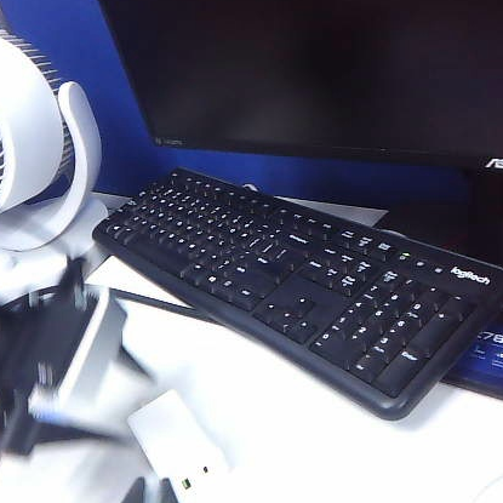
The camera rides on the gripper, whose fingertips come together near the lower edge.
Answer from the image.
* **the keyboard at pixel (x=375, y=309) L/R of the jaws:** Right
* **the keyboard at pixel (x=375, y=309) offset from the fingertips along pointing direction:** 293 mm
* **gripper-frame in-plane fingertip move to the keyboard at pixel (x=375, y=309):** Right by 137 mm, then down by 170 mm
